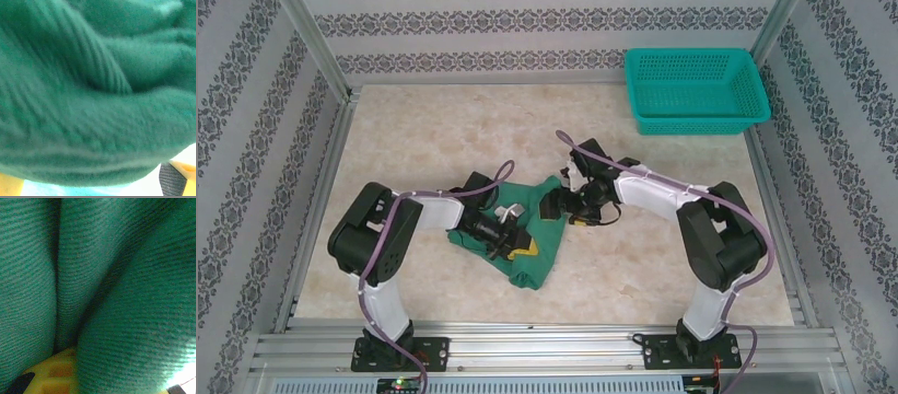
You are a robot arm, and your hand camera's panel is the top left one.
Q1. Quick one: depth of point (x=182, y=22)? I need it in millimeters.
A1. 91

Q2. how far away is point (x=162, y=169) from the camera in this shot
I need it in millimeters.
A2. 92

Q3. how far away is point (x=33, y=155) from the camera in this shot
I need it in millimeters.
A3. 57

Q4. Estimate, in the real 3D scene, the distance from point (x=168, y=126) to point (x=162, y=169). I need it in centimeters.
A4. 3.4

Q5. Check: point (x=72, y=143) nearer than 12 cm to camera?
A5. yes

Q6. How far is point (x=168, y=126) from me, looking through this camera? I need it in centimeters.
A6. 7.0

